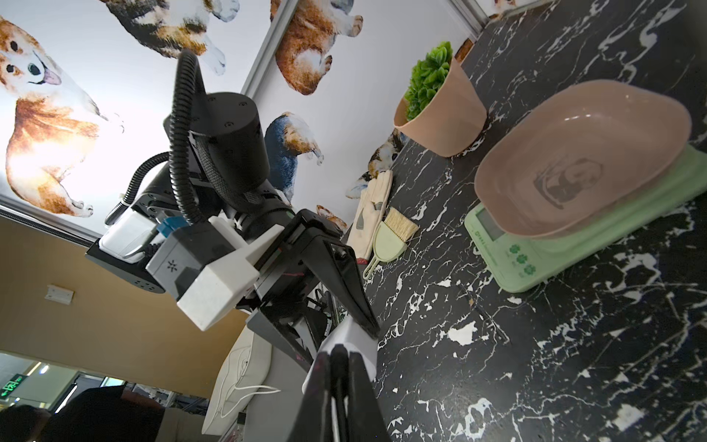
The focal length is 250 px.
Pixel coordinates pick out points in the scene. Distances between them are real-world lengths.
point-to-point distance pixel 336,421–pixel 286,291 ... 6 inches.
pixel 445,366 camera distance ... 13 inches.
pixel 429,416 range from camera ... 12 inches.
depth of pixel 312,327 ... 9 inches.
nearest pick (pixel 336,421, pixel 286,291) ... Pixel 336,421.
